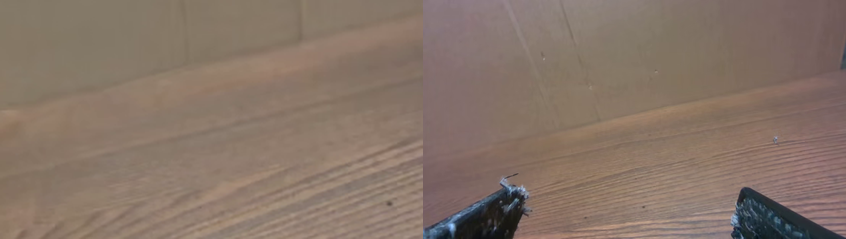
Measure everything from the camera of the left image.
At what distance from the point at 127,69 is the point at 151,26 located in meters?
0.061

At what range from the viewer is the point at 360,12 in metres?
0.694

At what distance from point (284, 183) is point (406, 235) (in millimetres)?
93

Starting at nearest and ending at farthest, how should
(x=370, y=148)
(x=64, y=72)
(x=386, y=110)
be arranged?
(x=370, y=148), (x=386, y=110), (x=64, y=72)

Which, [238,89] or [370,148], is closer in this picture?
[370,148]

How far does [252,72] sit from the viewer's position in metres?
0.603

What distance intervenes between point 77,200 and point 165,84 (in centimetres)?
22.7

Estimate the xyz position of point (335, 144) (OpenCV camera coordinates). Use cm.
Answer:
(10.2, 2.2, 45.3)

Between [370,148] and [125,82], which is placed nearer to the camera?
[370,148]

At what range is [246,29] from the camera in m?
0.651

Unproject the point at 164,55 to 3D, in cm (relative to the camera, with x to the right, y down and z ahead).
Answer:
(-6.1, -8.0, 63.0)

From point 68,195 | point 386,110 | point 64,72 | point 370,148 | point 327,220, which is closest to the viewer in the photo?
point 327,220

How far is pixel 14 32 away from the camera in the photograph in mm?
556

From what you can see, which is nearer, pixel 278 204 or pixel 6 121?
pixel 278 204

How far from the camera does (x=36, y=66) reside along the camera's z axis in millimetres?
581

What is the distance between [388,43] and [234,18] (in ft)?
0.584

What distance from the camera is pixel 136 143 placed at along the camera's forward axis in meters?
0.484

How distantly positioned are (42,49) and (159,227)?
309 millimetres

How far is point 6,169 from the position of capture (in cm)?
46.1

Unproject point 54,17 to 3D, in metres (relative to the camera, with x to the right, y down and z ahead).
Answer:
(-0.184, -0.120, 0.564)

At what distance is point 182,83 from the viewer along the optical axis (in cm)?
59.4

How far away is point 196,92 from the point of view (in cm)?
56.9
